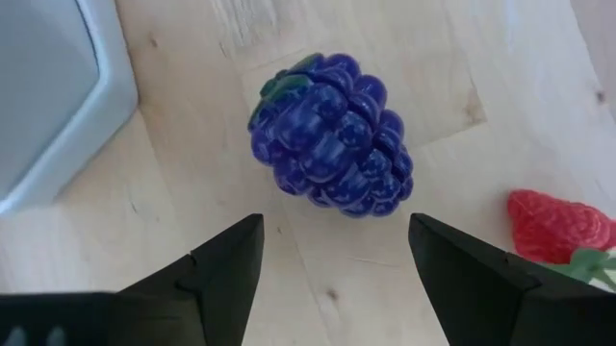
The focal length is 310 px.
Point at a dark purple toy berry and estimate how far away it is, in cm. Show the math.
Location: (328, 134)
Edges: (293, 67), (366, 214)
Size in the image = sqrt((366 - 293)**2 + (214 - 67)**2) = 164 px
Actual size ~ 5.6 cm
Depth = focal length * actual size / size in the image = 310 * 5.6 / 164 = 10.6 cm
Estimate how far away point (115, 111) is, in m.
0.13
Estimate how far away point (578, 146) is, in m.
0.13
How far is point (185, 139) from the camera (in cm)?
14.0
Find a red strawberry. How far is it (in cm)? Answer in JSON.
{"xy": [559, 226], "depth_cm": 10.5}
